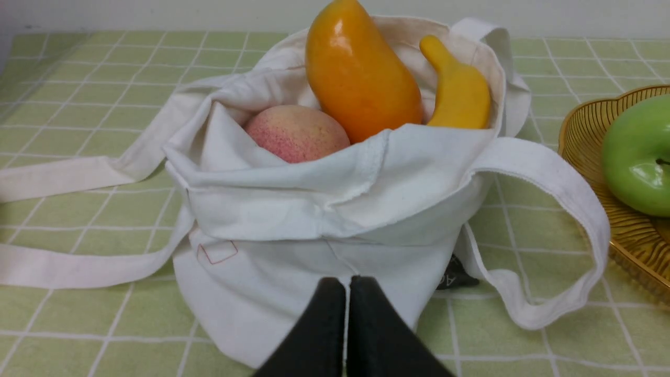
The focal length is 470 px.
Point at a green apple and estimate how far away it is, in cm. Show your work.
Pixel: (636, 142)
Opposite edges: (635, 104), (635, 209)
Span in the image = 209 - 104 = 105 px
True span ≈ 6.8 cm
Depth = focal length × true span / span in the image = 470 × 6.8 / 105 = 30.4 cm
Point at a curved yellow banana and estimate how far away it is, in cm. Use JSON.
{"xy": [461, 93], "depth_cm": 27.1}
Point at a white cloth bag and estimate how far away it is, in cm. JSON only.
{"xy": [364, 211], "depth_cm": 21.5}
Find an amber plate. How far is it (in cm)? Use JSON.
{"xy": [640, 232], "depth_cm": 31.4}
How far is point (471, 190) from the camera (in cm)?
22.0
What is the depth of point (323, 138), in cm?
26.5
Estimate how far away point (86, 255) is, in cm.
30.4
